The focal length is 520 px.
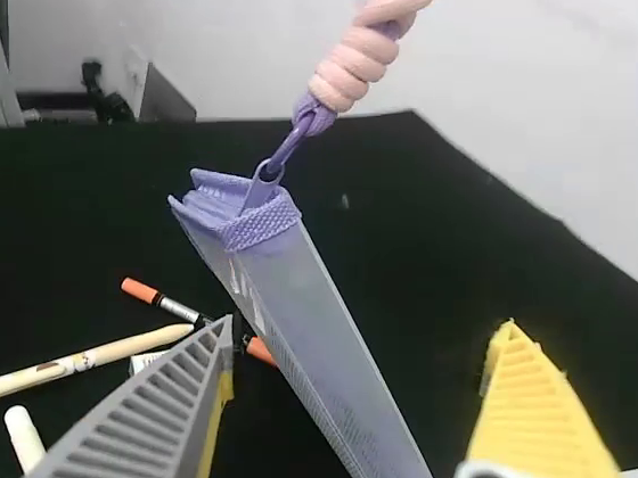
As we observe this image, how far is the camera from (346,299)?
0.453 meters

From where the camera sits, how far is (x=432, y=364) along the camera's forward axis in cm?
42.2

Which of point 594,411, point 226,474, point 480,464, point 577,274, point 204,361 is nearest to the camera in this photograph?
point 480,464

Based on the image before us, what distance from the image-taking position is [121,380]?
324 millimetres

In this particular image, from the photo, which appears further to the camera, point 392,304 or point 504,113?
point 504,113

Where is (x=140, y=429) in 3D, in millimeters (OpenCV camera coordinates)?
(-31, 34, 91)

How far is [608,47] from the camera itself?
0.655 m

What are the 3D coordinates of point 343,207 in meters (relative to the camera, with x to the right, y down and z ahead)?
(0.027, -0.035, 0.575)

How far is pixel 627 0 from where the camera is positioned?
63.0 centimetres

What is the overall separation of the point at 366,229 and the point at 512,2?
1.430 feet

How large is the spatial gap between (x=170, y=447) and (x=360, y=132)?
68.3 cm

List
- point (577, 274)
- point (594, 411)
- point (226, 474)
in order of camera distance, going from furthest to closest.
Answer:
point (577, 274) > point (594, 411) > point (226, 474)

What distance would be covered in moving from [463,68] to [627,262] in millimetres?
371

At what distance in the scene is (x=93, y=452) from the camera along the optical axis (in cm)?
8.2

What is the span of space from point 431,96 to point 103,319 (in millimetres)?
683

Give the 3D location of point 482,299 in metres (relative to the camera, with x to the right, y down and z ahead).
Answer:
(0.159, 0.059, 0.513)

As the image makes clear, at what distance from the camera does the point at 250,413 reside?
33.7cm

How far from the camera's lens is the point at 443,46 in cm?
84.2

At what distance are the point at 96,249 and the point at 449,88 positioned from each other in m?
0.638

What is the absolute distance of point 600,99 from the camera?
0.673 meters

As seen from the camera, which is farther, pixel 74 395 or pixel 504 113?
pixel 504 113

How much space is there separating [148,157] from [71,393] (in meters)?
0.289

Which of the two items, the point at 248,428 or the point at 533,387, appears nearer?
the point at 533,387
